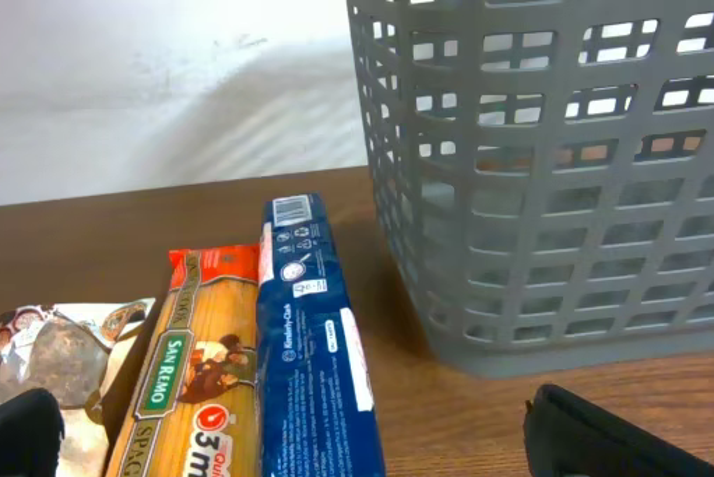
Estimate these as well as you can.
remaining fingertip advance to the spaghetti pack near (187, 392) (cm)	15
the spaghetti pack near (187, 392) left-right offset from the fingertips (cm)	left: 7
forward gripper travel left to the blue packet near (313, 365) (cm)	11
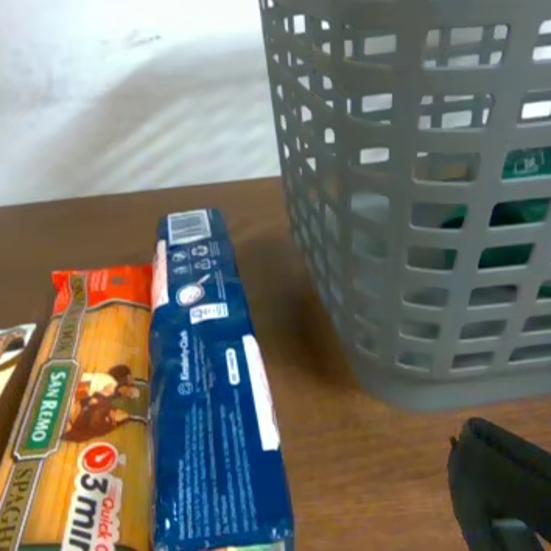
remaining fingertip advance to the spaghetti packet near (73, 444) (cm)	13
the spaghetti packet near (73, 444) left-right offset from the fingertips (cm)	left: 7
